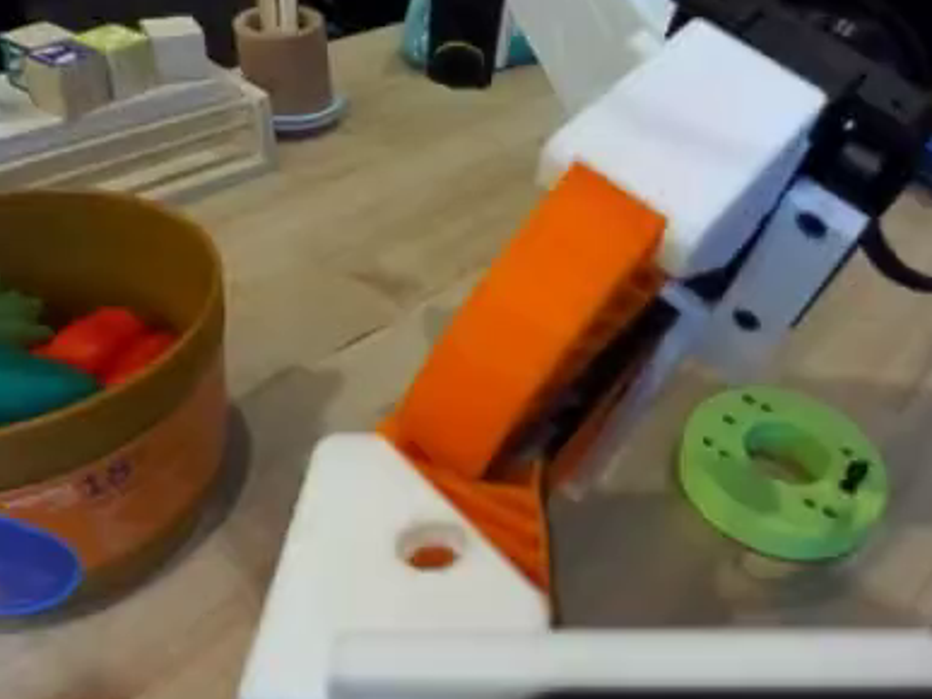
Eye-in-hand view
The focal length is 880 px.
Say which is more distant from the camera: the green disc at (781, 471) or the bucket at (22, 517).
the green disc
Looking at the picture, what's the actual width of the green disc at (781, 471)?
roughly 8.5 cm
